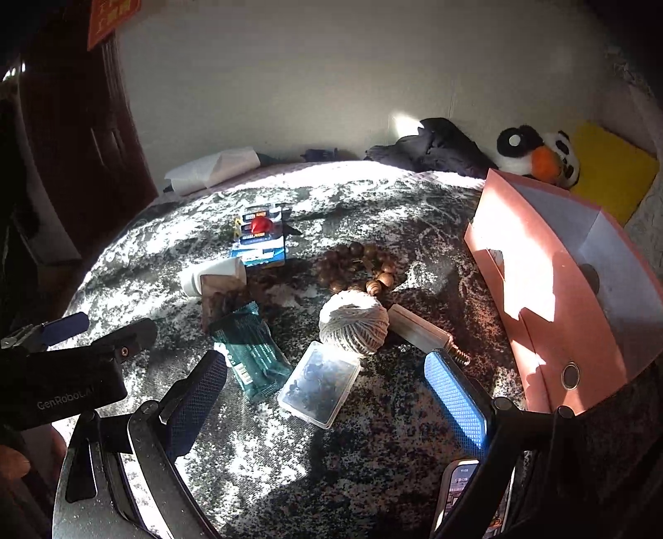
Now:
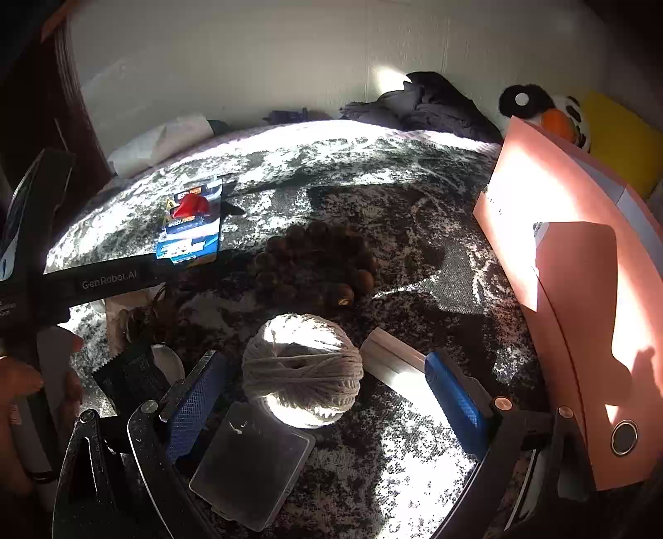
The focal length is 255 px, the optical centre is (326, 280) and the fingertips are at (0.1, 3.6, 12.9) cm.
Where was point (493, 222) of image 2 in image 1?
[476, 245]
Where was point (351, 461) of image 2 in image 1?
[381, 383]
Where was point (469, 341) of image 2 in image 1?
[455, 318]
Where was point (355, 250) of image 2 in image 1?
[381, 262]
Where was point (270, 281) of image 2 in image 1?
[328, 278]
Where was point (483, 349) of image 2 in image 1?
[464, 323]
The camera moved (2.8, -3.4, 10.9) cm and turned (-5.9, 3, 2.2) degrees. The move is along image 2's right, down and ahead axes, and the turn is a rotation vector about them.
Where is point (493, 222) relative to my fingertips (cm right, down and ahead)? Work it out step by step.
Match in image 1: (476, 245)
Lens distortion: large, but it has little effect on this depth
Without the rotation = (476, 245) rotated by (5.9, -3, -2.2) degrees = (459, 214)
Disparity in x = 459 - 493 = -34 px
Pixels from centre = 459 - 326 = 133 px
Depth = (focal length * move right - pixels from centre * move ahead) / disparity = (255 * 2.8 - 133 * 10.9) / (-34) = (714 - 1449.7) / (-34) = -735.7 / (-34) = 21.6 cm
Right of the camera: about 17.2 cm
Down from the camera: about -6.0 cm
From the fingertips = (right, down, depth) - fingertips = (17.2, -6.0, 21.6) - (0.1, 3.6, 12.9) = (17.1, -9.6, 8.7) cm
Between the fingers? no
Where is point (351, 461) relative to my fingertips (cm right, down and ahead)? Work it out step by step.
Match in image 1: (381, 383)
Lens distortion: too large to triangulate
Depth by eye: about 11.9 cm
Right of the camera: about 1.4 cm
Down from the camera: about 10.4 cm
From the fingertips = (right, down, depth) - fingertips = (1.4, 10.4, 11.9) - (0.1, 3.6, 12.9) = (1.3, 6.8, -1.0) cm
Between the fingers? no
